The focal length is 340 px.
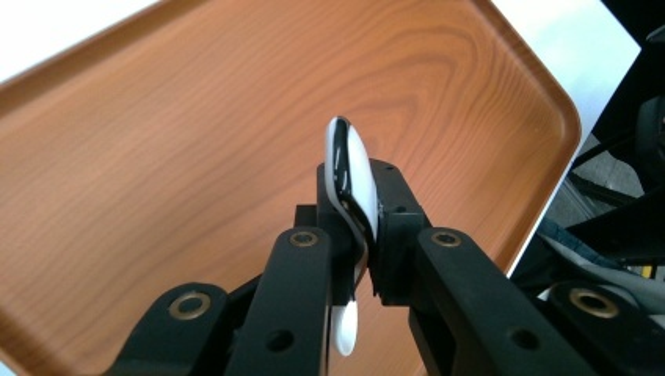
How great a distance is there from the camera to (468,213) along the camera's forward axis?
242mm

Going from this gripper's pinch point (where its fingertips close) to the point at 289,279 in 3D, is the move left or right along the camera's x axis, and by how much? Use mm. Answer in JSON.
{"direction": "left", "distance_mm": 18}

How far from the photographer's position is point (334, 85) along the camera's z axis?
0.733 ft

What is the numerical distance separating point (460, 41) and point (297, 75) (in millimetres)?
150

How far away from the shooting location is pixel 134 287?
0.521ft

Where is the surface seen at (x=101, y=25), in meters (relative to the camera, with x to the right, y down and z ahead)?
(-0.125, -0.088, 0.182)

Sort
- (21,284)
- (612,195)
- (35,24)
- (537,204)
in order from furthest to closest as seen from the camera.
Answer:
(612,195)
(537,204)
(35,24)
(21,284)

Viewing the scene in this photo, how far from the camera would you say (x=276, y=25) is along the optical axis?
0.714 feet

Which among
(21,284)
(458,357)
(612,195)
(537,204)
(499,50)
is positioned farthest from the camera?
(612,195)

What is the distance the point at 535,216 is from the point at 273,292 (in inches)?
10.18

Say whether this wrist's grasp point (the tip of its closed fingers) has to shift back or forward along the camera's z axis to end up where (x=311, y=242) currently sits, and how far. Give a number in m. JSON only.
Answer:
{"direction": "back", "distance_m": 0.035}

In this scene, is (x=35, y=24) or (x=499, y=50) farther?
(x=499, y=50)

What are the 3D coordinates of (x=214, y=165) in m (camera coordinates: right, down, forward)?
(-0.064, -0.013, 0.184)

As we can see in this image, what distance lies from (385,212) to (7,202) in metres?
0.17

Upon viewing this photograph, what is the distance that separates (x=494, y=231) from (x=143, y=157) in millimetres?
233

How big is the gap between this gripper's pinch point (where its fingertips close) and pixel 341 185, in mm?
32

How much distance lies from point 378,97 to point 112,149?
0.16 metres

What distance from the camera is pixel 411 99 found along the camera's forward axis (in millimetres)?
245

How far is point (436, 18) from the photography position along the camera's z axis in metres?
0.27

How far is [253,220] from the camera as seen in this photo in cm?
18.5

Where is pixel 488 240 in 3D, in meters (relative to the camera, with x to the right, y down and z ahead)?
(0.112, 0.038, 0.244)

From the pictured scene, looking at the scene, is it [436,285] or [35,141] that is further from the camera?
[35,141]

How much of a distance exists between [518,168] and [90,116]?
289 millimetres

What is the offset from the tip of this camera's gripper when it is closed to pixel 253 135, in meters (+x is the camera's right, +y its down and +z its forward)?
(-0.056, -0.032, 0.084)

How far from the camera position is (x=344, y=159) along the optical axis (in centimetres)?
8.3

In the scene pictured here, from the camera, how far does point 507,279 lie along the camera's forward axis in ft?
0.20

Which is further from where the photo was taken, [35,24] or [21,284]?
[35,24]
